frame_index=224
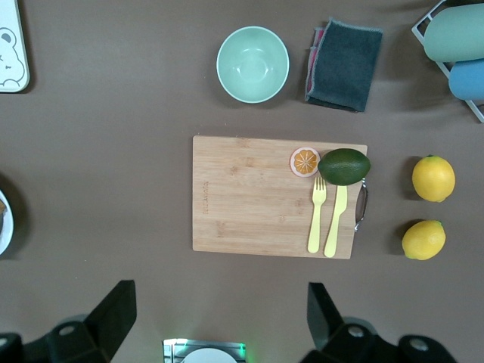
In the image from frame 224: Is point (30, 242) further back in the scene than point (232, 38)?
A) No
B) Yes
B)
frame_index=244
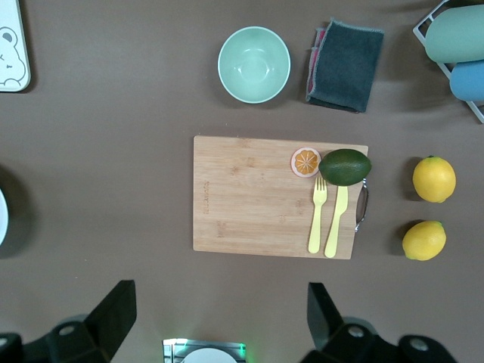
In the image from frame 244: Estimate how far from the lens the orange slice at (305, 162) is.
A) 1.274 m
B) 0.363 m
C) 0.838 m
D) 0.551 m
D)
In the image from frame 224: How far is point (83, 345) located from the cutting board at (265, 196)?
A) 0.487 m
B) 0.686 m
A)
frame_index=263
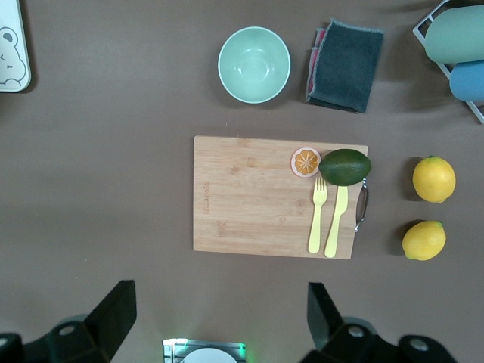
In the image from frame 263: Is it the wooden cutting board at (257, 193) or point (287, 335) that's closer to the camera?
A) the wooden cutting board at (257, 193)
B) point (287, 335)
A)
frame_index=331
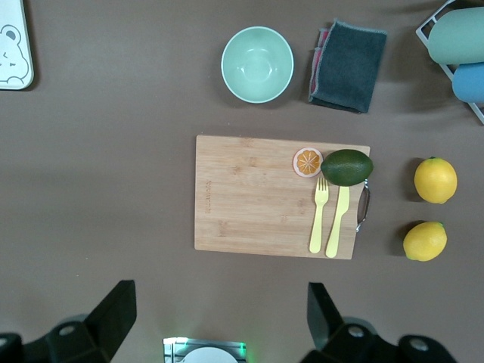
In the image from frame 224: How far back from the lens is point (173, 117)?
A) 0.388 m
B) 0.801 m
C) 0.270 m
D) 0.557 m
D)
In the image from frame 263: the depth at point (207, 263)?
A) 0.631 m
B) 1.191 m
A)
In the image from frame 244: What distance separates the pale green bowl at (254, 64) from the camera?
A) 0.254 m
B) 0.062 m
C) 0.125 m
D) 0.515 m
D)
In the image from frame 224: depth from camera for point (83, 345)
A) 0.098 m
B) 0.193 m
A)
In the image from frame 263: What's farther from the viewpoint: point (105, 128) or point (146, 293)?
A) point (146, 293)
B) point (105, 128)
A)
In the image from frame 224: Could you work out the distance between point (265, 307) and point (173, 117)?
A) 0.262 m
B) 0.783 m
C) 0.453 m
C)
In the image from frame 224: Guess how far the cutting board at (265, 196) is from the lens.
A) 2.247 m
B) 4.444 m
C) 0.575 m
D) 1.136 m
C)
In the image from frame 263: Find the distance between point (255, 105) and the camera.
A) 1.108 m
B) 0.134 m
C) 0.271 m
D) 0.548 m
D)
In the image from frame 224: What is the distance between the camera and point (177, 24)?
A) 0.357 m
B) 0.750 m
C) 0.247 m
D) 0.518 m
D)
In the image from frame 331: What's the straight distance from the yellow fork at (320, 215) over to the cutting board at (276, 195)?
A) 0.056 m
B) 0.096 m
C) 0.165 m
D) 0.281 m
B)
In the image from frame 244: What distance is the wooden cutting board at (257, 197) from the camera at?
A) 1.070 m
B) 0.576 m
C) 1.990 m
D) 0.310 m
B)
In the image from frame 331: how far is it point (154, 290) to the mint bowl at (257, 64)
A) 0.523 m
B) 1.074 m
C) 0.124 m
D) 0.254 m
A)
